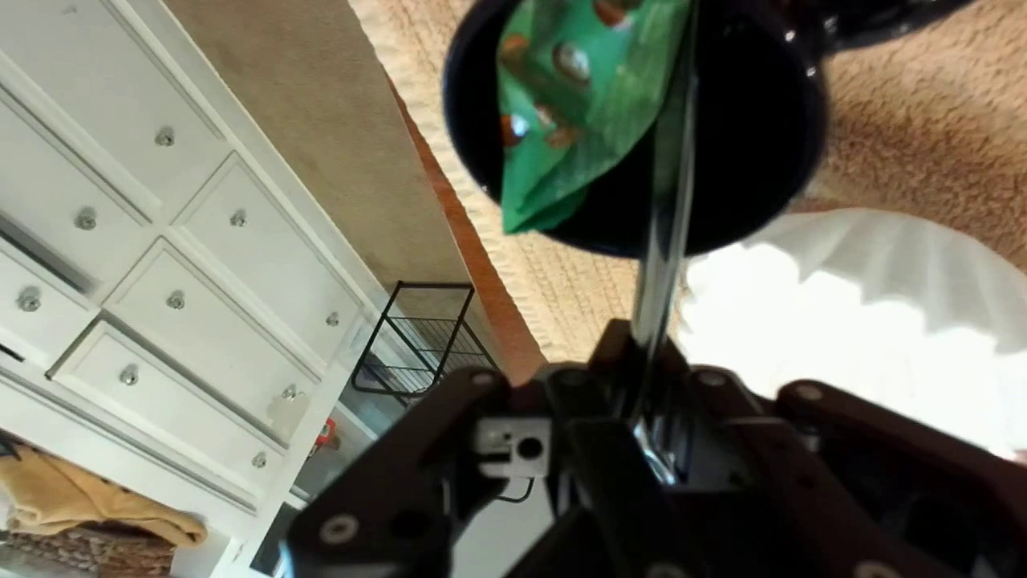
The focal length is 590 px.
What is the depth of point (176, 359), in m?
1.33
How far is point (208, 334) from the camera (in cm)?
140.7
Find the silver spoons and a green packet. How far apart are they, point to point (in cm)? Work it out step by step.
Silver spoons: at (666, 217), depth ≈ 14.2 cm
Green packet: at (590, 104), depth ≈ 12.9 cm
Gap across the image ≈ 3.1 cm
Depth gap = 14.2 - 12.9 = 1.3 cm
Total distance = √(gap across the image² + depth gap²) = √(3.1² + 1.3²) = 3.4 cm
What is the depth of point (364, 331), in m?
1.92
